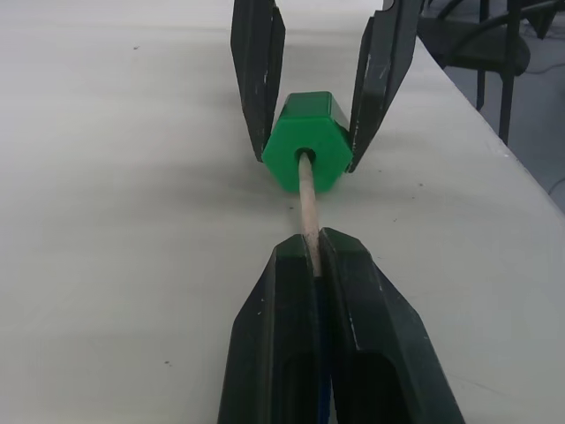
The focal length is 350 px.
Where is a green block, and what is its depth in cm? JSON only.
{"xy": [312, 123], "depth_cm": 10.7}
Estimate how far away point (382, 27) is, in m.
0.10
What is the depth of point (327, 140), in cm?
10.9
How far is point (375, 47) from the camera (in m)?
0.10
